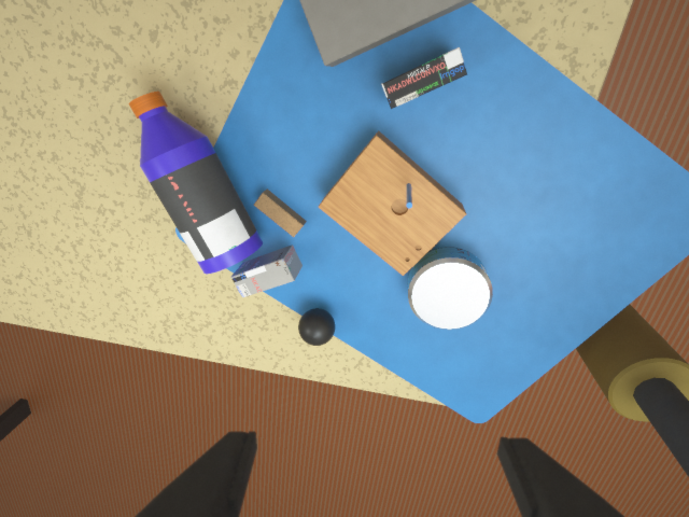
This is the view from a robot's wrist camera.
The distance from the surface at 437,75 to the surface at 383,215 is 12.9 centimeters.
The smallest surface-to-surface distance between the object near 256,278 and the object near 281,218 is 1.6 centimeters.
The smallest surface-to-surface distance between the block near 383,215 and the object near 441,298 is 0.8 centimeters.
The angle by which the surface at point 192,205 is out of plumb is 76 deg.
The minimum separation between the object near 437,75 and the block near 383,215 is 2.6 centimeters.
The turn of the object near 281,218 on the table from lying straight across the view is 40 deg.
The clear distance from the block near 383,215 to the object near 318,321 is 9.9 centimeters.
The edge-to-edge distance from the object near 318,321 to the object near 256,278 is 4.8 centimeters.
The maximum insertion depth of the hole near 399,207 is 0.7 centimeters.
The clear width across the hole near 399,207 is 1.6 centimeters.
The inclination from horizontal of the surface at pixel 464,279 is 0 deg.
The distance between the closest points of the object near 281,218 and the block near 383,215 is 3.3 centimeters.
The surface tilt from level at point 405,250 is 0 deg.
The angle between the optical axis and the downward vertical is 26 deg.
